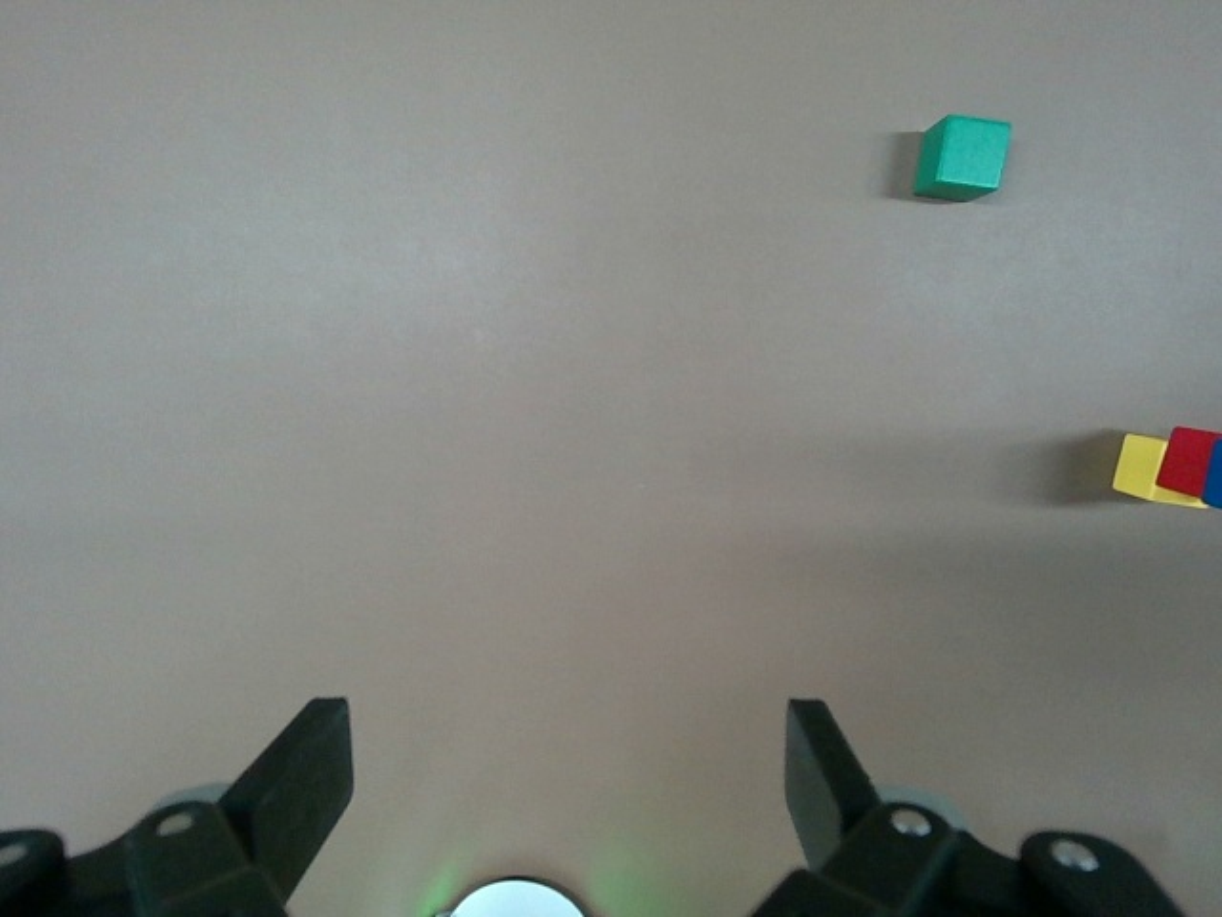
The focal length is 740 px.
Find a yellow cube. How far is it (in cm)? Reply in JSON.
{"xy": [1142, 453], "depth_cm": 61.7}
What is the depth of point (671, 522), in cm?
66.1
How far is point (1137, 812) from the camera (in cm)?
69.7
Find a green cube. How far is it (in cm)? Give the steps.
Pixel: (965, 148)
Endpoints: (921, 152), (1002, 165)
Span in the image = √((1002 - 921)² + (165 - 152)²) = 82 px
Physical span ≈ 6.1 cm
Depth = focal length · physical span / span in the image = 740 · 6.1 / 82 = 55.0 cm
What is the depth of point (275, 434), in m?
0.66
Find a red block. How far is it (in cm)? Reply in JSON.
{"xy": [1190, 447], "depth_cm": 56.3}
